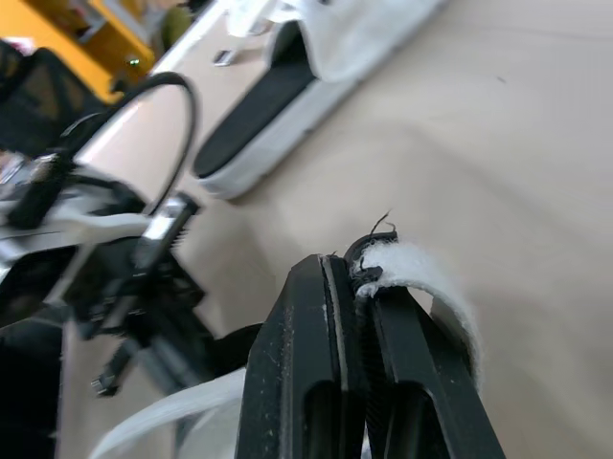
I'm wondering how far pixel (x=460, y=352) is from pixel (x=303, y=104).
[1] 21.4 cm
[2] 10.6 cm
[1]
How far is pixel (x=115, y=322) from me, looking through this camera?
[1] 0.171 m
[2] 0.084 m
[1]
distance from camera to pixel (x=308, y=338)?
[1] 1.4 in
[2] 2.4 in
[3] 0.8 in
[2]
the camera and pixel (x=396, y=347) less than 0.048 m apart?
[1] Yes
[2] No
[2]
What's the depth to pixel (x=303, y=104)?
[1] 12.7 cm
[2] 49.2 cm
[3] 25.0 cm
[3]
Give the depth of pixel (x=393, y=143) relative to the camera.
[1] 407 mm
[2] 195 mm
[2]
